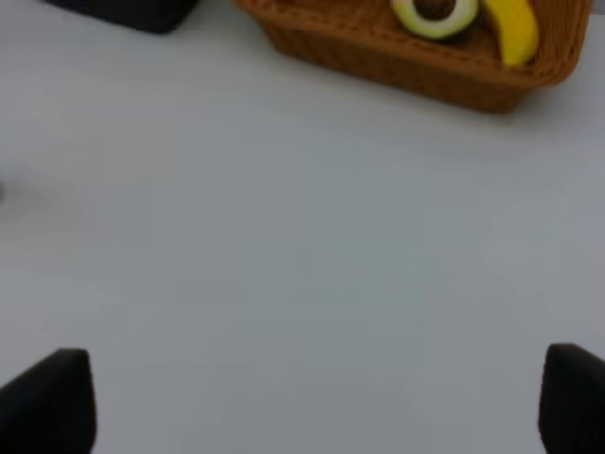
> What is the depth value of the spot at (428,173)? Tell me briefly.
46.7 cm, roughly.
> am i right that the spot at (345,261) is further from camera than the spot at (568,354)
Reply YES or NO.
YES
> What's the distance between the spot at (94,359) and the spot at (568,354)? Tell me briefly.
33.5 cm or so.
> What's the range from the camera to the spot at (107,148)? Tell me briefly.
Roughly 48.4 cm.
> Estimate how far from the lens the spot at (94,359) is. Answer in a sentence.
The depth is 38.0 cm.
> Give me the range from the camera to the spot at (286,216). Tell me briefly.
44.3 cm, roughly.
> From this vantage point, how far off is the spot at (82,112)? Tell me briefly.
About 50.8 cm from the camera.
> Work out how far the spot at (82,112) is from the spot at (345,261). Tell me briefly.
approx 27.4 cm
